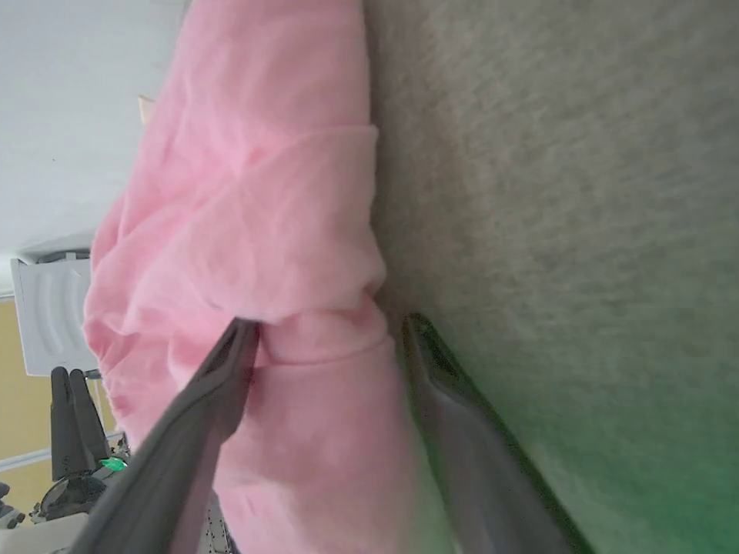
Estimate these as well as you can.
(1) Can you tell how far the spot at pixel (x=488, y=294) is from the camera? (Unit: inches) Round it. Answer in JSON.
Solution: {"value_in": 3}
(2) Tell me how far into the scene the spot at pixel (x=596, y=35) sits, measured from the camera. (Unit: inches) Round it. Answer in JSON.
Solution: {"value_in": 2}
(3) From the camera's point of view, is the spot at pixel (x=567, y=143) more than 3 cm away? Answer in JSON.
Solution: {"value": true}
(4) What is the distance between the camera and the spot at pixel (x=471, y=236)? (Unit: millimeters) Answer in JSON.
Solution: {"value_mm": 84}
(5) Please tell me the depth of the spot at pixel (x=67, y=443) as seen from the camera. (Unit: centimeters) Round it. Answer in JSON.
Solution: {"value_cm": 27}
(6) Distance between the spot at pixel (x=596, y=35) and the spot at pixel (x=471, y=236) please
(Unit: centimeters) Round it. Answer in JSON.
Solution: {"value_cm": 4}
